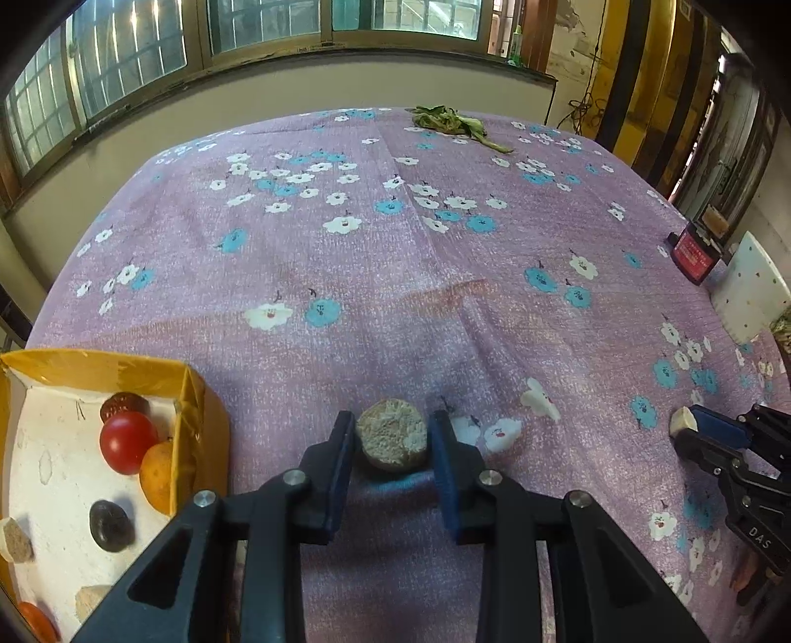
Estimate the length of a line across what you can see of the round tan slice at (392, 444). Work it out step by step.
Physical size ≈ 3.0 cm
Edges: (392, 398), (392, 473)
Size in the image = 473 - 398 = 75 px
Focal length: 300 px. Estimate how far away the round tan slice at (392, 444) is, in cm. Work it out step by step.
Distance = focal length × physical size / size in the image = 300 × 3.0 / 75 = 12.0 cm
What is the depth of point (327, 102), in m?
0.809
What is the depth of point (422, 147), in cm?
29.9
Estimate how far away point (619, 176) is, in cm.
34.5
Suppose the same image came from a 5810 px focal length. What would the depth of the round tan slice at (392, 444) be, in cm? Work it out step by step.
Distance = focal length × physical size / size in the image = 5810 × 3.0 / 75 = 232.4 cm
